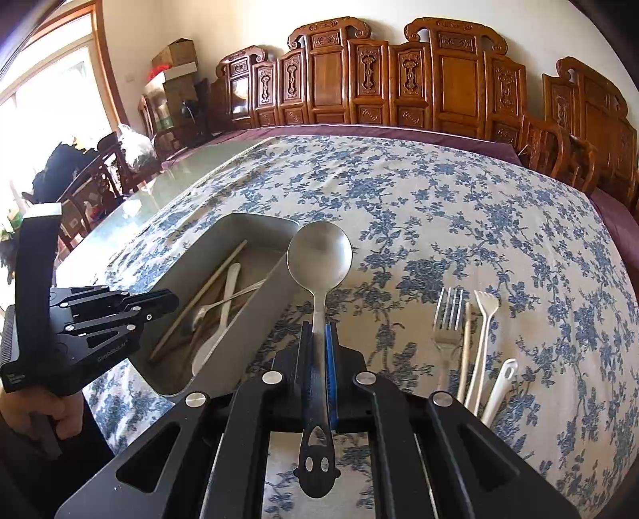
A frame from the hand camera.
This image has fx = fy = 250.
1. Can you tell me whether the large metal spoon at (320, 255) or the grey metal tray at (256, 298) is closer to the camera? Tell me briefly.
The large metal spoon is nearer.
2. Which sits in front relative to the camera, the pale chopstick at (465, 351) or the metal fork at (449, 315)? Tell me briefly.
The pale chopstick is nearer.
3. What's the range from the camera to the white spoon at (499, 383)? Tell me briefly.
Roughly 14.2 cm from the viewpoint.
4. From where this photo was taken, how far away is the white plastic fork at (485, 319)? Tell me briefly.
The white plastic fork at (485, 319) sits about 17.6 cm away.
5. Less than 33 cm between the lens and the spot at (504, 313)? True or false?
True.
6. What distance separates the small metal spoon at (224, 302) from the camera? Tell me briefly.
It's 24.8 cm away.
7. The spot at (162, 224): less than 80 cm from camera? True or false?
True.
